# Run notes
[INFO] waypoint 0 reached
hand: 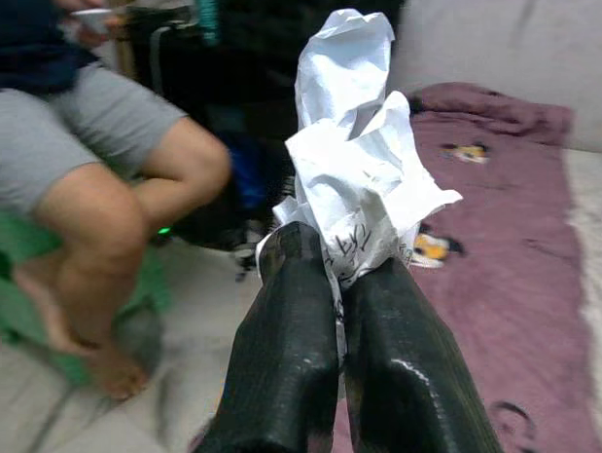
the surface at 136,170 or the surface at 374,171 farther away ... the surface at 136,170
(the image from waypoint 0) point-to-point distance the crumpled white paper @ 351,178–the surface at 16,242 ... 92.5 centimetres
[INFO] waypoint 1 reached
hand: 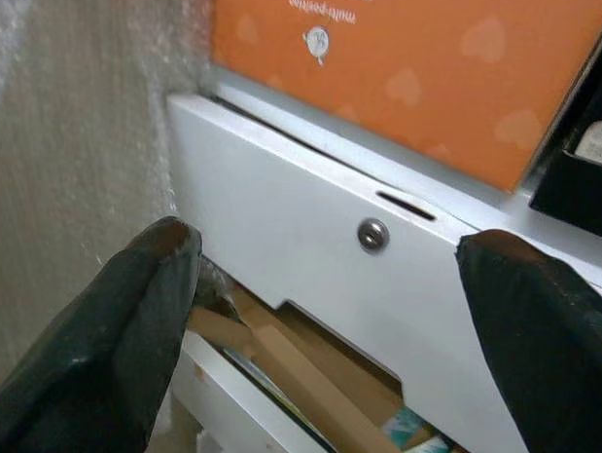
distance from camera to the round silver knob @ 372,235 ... 24.3 centimetres
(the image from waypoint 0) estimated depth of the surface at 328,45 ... 9.1 centimetres
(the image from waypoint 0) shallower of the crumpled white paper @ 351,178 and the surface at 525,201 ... the crumpled white paper @ 351,178
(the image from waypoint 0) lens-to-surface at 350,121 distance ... 8.7 centimetres
